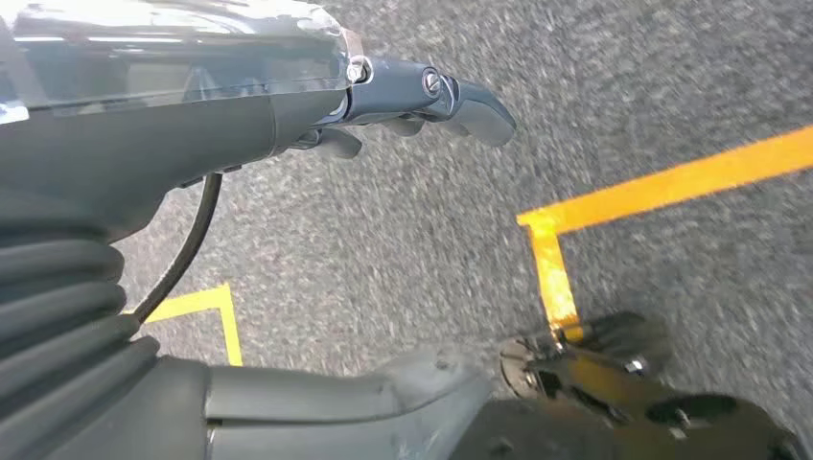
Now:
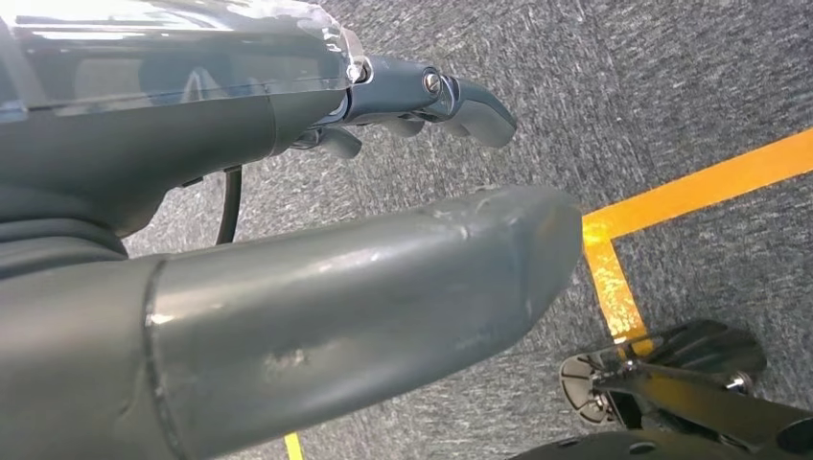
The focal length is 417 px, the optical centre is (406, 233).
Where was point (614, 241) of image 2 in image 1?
[559, 237]
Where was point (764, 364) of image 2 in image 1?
[671, 354]
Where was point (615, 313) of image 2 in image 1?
[553, 302]
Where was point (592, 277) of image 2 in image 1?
[537, 267]
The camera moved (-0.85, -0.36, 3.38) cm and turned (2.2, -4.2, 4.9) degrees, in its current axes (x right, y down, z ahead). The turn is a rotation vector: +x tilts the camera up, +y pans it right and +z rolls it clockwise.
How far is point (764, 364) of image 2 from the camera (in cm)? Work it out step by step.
Same point in image 1: (671, 354)
Lens distortion: small
Corrected for the turn = (671, 354) rotated by (-2.2, 4.2, -4.9) degrees = (730, 352)
Parallax in x = 730 - 764 = -34 px
Pixels from centre = 730 - 406 = 324 px
Depth = (focal length · move right - pixels from centre · move ahead) / parallax = (417 · (-0.85) - 324 · 3.38) / (-34) = (-354.45 - 1095.12) / (-34) = -1449.57 / (-34) = 42.6 cm
